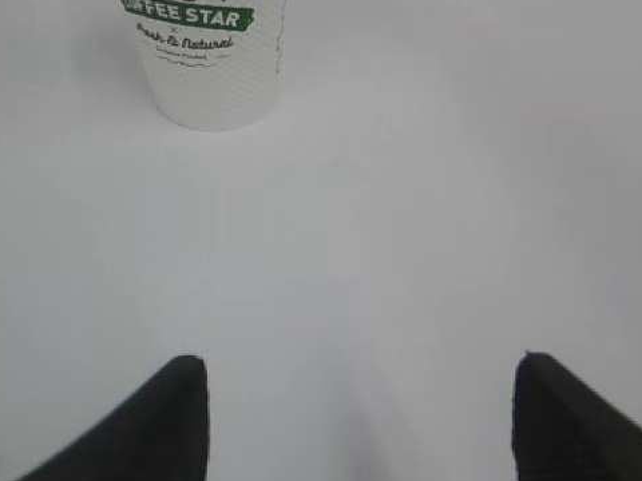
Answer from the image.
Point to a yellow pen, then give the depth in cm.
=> Yellow pen not visible
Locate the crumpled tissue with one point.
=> No crumpled tissue in this image
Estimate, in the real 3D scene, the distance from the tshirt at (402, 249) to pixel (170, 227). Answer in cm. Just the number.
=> Not in the image
